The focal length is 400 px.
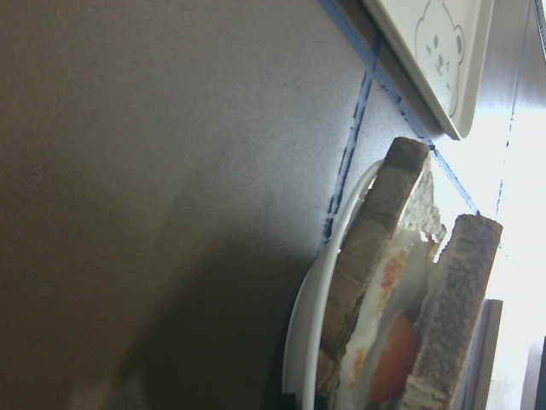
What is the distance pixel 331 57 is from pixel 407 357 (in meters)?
0.16

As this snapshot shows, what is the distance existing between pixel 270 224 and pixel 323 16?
117 mm

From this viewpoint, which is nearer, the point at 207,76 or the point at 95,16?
the point at 95,16

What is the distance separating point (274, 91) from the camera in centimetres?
19.6

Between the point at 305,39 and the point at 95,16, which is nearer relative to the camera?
the point at 95,16

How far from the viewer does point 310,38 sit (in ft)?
0.69

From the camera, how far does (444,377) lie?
0.15 meters

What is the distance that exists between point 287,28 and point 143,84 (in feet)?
0.29

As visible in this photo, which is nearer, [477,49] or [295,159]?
[295,159]

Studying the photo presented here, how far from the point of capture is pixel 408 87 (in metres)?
0.30

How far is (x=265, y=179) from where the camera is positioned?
0.20 metres

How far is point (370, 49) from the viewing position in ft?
0.83

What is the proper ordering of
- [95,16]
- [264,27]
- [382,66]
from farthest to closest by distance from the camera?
[382,66]
[264,27]
[95,16]

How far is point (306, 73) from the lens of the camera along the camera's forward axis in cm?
21.2

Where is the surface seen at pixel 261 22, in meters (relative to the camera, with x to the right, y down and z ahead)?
(-0.006, -0.086, 0.185)

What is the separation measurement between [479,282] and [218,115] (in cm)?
13.3

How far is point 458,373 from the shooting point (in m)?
0.16

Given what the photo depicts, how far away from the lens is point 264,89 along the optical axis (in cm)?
19.1

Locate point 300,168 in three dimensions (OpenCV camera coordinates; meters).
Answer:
(0.015, -0.021, 0.216)

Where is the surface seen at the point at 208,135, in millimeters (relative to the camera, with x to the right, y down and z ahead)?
(-28, -31, 169)

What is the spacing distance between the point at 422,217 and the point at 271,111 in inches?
3.55

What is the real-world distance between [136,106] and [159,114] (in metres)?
0.01

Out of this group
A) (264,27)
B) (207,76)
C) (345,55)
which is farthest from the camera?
(345,55)
